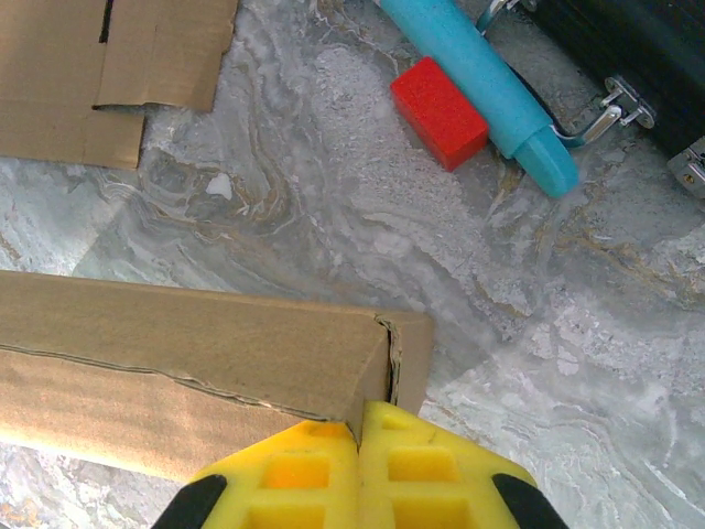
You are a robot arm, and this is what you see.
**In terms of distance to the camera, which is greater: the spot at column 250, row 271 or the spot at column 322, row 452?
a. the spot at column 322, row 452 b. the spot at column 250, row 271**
b

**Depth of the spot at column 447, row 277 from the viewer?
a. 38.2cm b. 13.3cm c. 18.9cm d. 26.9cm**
d

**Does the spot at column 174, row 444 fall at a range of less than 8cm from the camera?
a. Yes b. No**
b

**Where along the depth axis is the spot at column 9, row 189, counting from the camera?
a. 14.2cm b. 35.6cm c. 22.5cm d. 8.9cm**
b

